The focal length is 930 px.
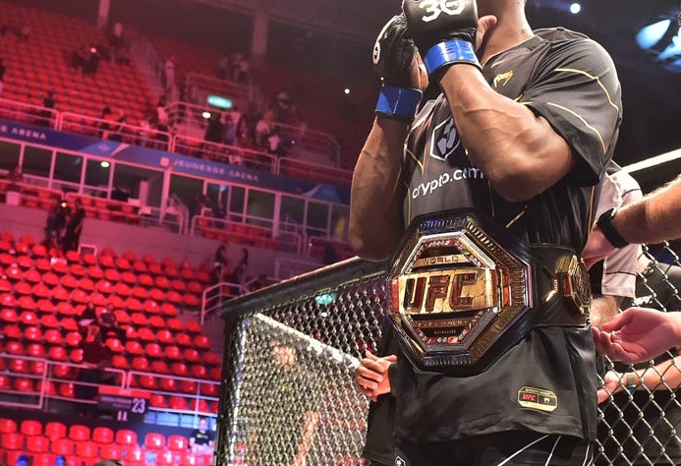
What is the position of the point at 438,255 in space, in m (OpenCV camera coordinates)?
(0.16, 0.04, 1.55)

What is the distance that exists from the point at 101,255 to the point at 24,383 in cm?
379

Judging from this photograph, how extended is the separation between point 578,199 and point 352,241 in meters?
0.52

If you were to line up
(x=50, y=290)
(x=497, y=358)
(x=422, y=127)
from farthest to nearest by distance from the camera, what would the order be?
1. (x=50, y=290)
2. (x=422, y=127)
3. (x=497, y=358)

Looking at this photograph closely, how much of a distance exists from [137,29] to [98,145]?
17.7ft

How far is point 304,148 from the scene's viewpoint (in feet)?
68.6

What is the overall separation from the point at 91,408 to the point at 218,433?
1004 cm

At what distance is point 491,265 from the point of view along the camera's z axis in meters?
1.47

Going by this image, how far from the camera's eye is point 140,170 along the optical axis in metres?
20.4

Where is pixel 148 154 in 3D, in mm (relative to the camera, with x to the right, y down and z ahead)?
(-3754, -1537, 18274)

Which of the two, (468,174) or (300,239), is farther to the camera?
(300,239)

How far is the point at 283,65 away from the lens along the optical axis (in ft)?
75.9

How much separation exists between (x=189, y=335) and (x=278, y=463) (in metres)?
12.4

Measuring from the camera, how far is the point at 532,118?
148 centimetres

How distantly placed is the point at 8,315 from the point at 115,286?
2099mm

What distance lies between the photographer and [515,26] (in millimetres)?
1862

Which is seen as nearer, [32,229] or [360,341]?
[360,341]

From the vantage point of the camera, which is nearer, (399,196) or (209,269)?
(399,196)

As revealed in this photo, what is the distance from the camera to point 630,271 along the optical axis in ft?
7.30

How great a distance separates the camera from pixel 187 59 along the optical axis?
21.9 m

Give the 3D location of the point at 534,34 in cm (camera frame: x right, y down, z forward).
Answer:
(39, -40, 182)

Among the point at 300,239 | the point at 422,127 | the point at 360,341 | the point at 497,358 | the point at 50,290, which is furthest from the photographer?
the point at 300,239

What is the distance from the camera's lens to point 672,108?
1695cm
